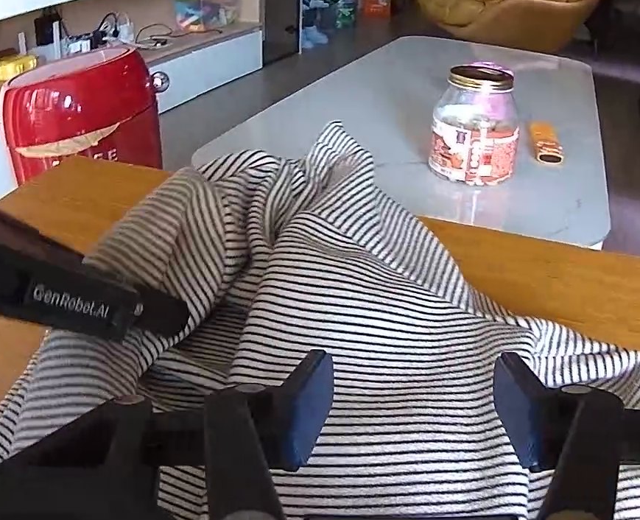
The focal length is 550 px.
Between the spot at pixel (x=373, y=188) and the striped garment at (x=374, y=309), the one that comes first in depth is the striped garment at (x=374, y=309).
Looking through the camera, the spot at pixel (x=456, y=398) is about 20.8 cm away.
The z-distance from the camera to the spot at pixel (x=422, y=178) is 72.4 cm.
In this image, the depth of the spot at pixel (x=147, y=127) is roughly 78.2 cm.
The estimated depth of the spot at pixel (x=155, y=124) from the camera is 80.7 cm.
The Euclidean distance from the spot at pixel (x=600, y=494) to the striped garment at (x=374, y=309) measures 18.5 cm.
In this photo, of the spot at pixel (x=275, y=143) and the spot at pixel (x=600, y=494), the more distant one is the spot at pixel (x=275, y=143).
